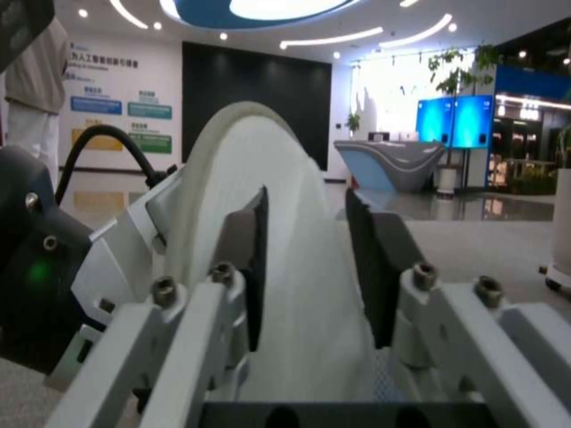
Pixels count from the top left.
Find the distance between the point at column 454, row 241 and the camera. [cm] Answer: About 239.2 cm from the camera.
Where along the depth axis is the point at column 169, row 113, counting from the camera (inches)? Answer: 211.1 in, roughly.
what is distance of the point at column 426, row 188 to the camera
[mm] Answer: Its depth is about 6092 mm.
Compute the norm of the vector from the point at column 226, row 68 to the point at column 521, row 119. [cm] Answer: That's roughly 568.6 cm.
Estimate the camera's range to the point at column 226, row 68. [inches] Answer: The depth is 219.6 in.
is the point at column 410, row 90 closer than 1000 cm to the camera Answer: yes
